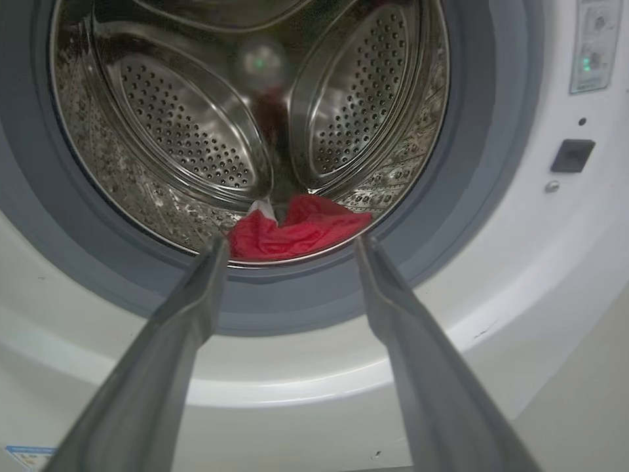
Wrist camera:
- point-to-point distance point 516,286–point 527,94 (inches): 6.1
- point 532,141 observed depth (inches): 8.2
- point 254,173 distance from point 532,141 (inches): 18.9
